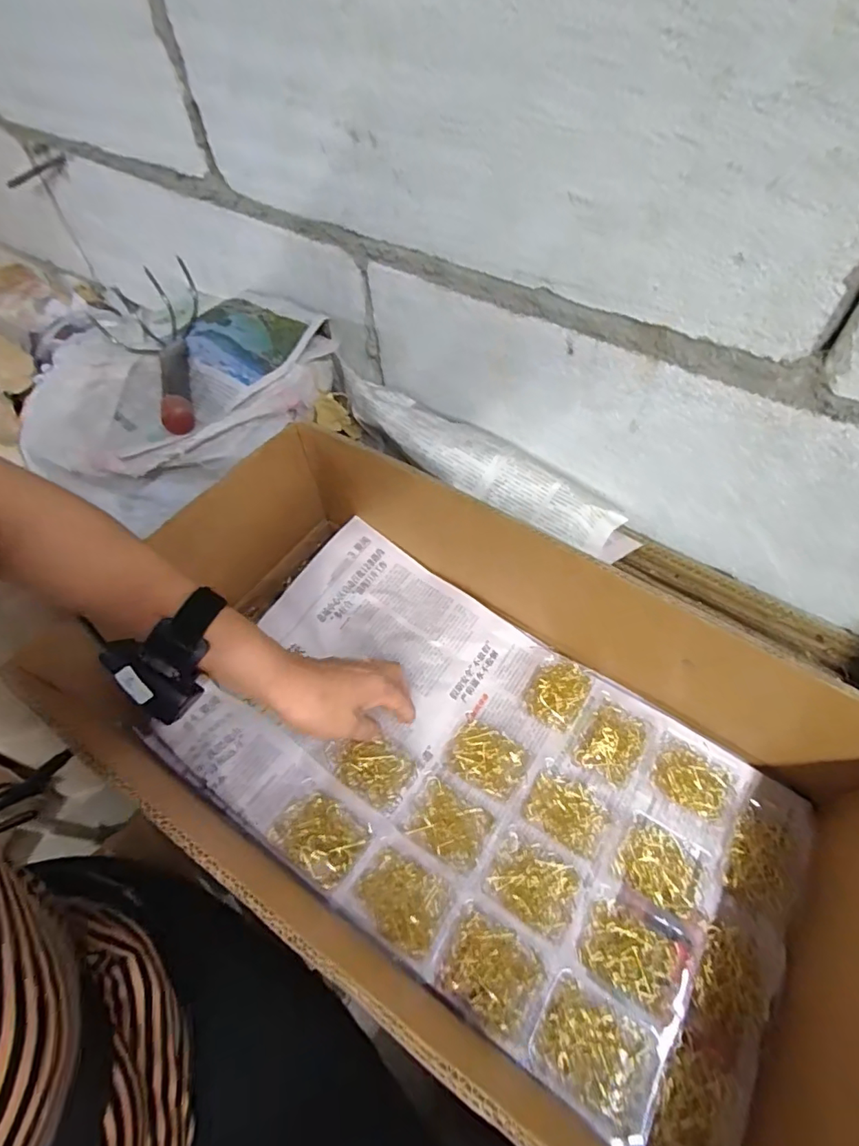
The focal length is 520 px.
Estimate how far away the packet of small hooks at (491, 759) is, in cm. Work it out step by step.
Endpoints: (454, 737), (519, 781)
Physical size ≈ 7.3 cm
Size in the image = √((519 - 454)² + (781 - 737)²) = 78 px
Depth = focal length · physical size / size in the image = 520 · 7.3 / 78 = 48.7 cm
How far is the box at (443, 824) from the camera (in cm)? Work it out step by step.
Endpoints: (413, 801), (482, 849)
Physical size ≈ 7.3 cm
Size in the image = √((482 - 413)² + (849 - 801)²) = 84 px
Depth = focal length · physical size / size in the image = 520 · 7.3 / 84 = 45.2 cm
